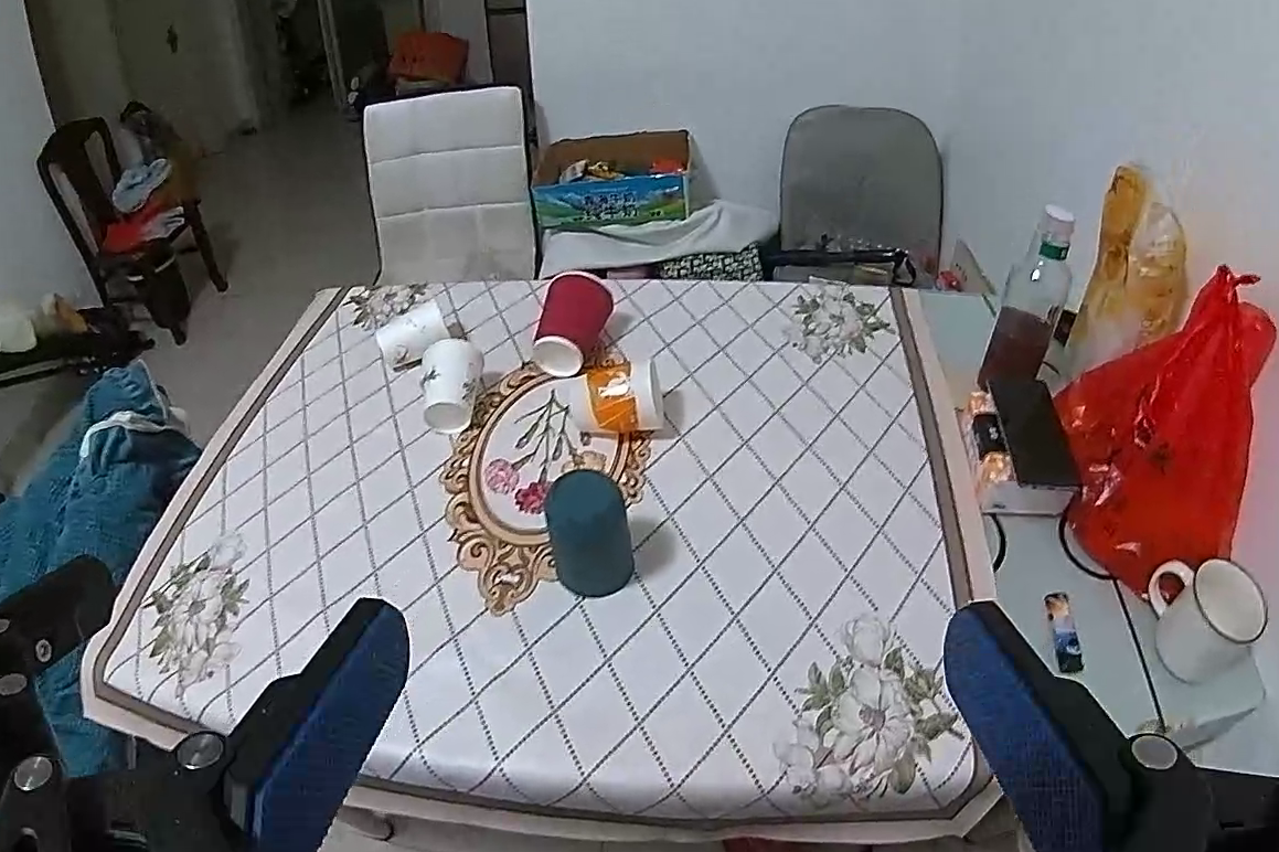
Input: In a horizontally flipped copy of this photo, which side would the white cup near (1208, 628) be on compared with the red cup near (577, 305), right or left?
Output: left
Input: In a horizontally flipped copy of this image, which side of the orange-and-white cup near (620, 394) would the white cup near (1208, 628) be on, left or right?
Output: left
Input: If someone denied that the red cup near (577, 305) is farther from the camera than the white cup near (1208, 628), would they be wrong or right?
Output: wrong
Input: If both were identical tools, which would look larger to this wrist camera, the white cup near (1208, 628) or the orange-and-white cup near (620, 394)?
Output: the white cup
